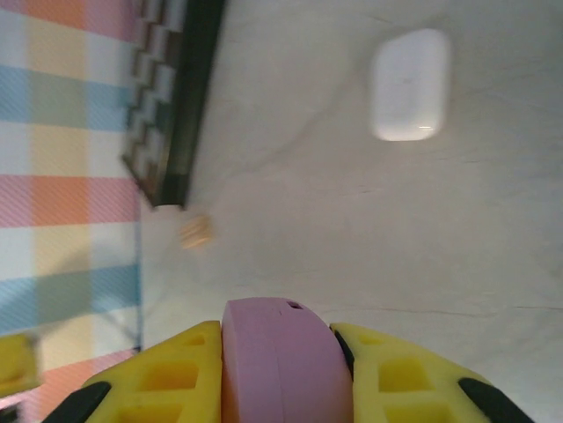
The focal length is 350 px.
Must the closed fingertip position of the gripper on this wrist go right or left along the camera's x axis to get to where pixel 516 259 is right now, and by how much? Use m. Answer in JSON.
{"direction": "right", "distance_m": 0.118}

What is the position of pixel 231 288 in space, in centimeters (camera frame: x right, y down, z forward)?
(-5.1, 8.5, 38.7)

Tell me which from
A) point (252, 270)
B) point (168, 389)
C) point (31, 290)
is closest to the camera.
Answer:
point (168, 389)

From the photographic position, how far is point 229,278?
1.280 ft

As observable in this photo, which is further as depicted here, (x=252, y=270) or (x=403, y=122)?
(x=252, y=270)

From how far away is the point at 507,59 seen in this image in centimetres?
17.1

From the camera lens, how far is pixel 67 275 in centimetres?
62.7

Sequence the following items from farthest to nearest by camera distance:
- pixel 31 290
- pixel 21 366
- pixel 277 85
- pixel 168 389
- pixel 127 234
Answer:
pixel 127 234, pixel 31 290, pixel 277 85, pixel 21 366, pixel 168 389

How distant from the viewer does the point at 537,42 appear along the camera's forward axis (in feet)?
0.53

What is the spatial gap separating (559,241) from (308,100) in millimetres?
193

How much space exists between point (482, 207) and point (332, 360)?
153 millimetres

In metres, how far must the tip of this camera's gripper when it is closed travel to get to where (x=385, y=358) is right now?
0.03

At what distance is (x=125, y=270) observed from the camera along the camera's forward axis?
2.269 feet

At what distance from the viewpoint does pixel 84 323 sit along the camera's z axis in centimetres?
64.9

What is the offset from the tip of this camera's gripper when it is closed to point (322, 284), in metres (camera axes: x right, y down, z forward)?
(0.035, 0.022, 0.184)

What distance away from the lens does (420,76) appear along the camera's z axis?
185mm

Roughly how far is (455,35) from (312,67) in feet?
0.37

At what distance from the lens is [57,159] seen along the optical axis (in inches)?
23.91

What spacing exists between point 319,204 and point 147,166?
293 mm

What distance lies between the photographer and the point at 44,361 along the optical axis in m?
0.61

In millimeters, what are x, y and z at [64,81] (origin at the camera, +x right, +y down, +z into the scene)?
(-378, -233, 608)

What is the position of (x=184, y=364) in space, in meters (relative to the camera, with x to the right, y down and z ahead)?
(-0.019, 0.030, 0.069)

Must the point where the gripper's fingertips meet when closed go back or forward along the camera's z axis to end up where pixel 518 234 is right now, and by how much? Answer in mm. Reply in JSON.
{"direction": "forward", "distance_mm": 77}

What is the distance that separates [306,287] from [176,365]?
22.9 cm

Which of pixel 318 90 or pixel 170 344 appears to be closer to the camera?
pixel 170 344

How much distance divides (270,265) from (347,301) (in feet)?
0.31
